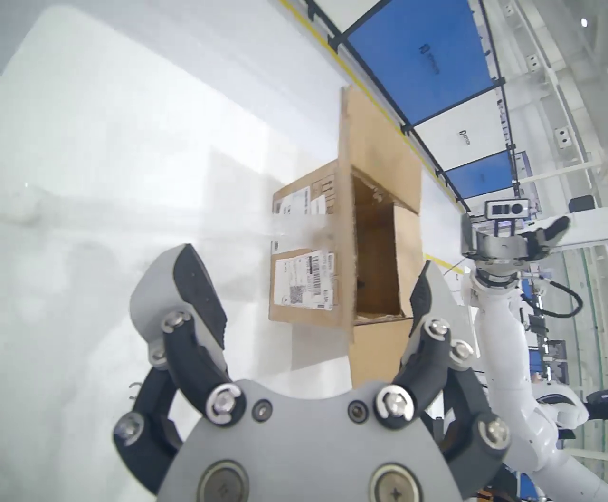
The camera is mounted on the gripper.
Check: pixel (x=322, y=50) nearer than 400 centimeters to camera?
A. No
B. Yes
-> B. Yes
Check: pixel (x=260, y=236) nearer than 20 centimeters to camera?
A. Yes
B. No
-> B. No
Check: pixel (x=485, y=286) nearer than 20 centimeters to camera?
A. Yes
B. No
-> B. No
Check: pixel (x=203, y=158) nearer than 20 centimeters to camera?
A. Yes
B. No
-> B. No
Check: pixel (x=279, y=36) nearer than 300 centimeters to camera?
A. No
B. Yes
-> B. Yes
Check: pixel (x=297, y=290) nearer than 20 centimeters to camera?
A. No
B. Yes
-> A. No
